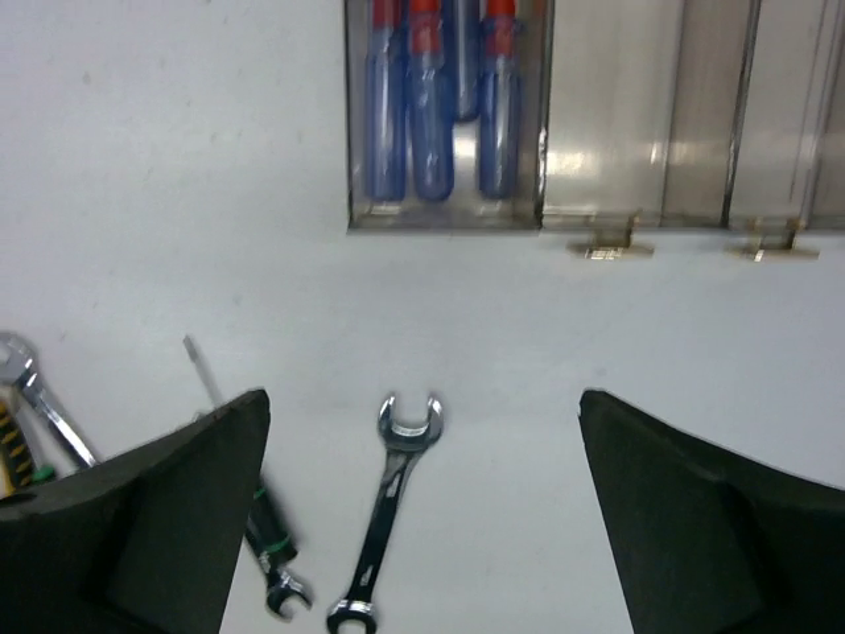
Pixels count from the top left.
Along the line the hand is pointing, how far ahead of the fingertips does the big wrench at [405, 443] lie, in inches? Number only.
2.6

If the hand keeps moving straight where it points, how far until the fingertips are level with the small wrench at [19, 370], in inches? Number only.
3.6

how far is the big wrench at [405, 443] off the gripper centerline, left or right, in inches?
left by 0.4

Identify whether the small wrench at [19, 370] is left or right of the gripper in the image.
left

